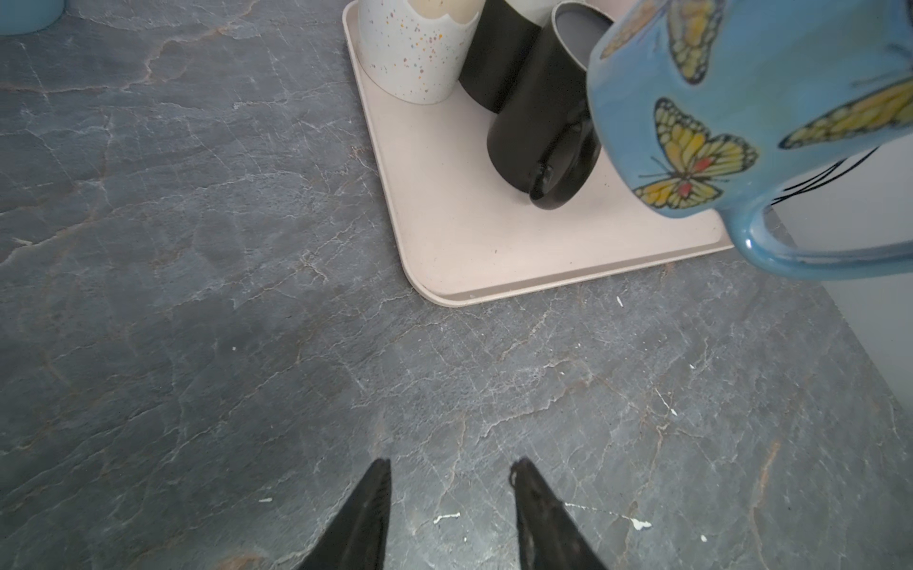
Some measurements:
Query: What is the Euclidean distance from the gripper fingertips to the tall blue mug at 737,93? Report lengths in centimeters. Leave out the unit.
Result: 13.6
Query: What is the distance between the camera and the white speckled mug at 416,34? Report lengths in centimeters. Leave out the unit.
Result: 22.2
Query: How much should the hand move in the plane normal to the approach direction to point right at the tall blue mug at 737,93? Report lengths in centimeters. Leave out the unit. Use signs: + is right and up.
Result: (+8.6, +9.4)
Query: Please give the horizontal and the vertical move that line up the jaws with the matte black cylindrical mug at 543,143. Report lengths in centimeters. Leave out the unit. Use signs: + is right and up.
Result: (+7.0, +7.2)
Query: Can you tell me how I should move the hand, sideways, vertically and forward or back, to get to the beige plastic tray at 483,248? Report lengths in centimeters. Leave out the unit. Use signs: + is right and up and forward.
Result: (+2.5, +0.6, +16.8)
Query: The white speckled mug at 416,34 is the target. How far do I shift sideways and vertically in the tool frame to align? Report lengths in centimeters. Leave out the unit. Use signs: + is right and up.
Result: (-2.2, +13.7)
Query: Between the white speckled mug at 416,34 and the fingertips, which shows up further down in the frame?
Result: the fingertips
